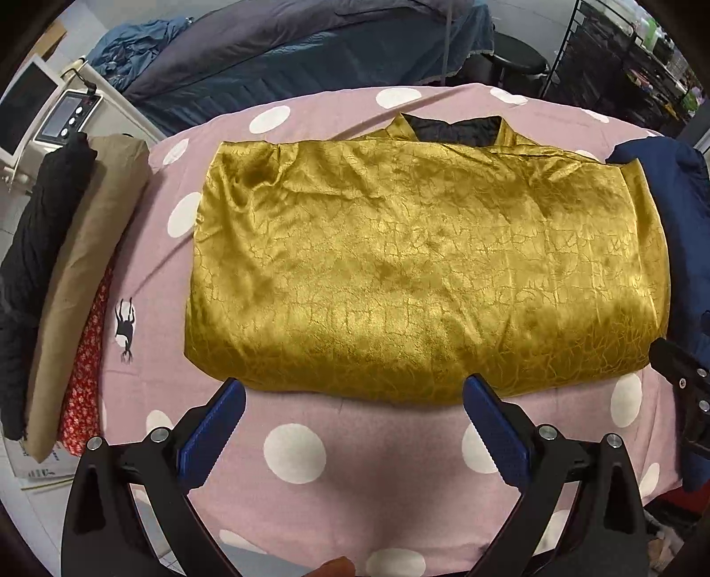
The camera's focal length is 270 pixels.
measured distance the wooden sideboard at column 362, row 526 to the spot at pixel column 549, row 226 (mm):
wooden sideboard not found
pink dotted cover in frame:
yes
